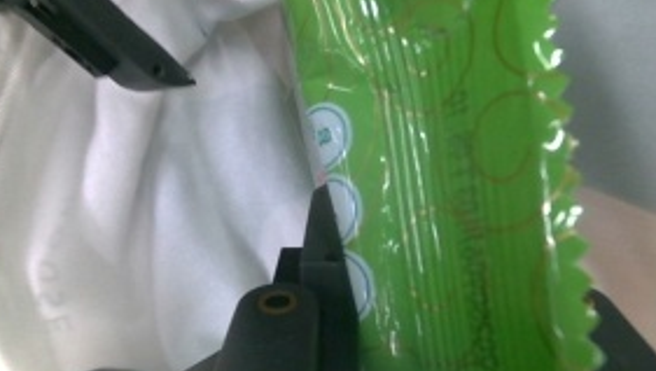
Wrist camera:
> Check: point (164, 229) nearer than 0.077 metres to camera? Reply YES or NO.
NO.
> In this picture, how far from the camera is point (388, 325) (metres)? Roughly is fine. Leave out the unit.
0.07
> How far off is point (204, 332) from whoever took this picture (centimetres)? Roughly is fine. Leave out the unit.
18
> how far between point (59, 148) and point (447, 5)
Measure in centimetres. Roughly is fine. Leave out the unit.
17
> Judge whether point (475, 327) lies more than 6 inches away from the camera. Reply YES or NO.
NO.
